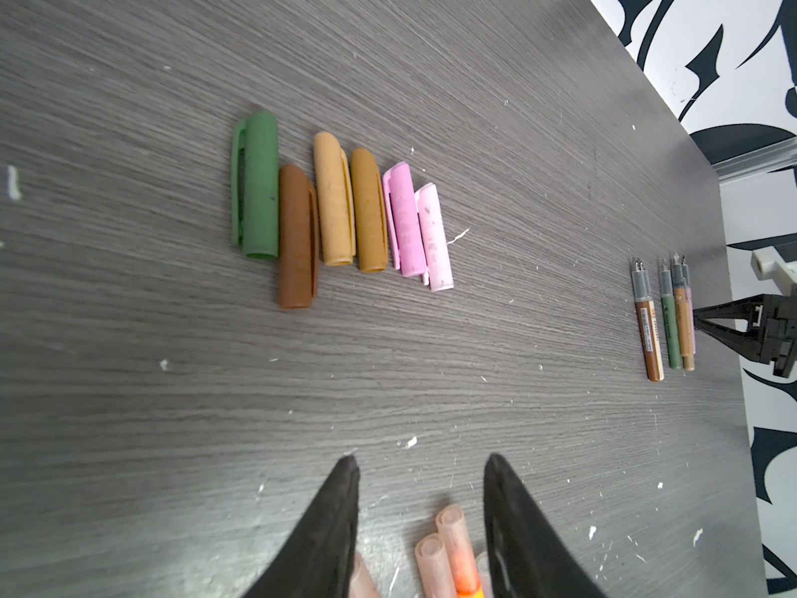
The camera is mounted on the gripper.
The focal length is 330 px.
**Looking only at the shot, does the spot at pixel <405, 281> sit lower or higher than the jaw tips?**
higher

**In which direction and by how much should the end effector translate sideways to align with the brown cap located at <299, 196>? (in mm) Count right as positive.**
-51

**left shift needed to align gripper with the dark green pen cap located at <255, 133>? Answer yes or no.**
yes

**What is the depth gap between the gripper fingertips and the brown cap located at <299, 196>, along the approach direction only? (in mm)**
86

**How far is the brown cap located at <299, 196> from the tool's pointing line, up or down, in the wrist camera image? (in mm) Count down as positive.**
-55

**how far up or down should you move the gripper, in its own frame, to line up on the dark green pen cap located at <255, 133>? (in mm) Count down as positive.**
-78

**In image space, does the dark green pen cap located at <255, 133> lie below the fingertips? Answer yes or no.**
no

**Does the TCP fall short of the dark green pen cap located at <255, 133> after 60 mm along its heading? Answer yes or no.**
yes

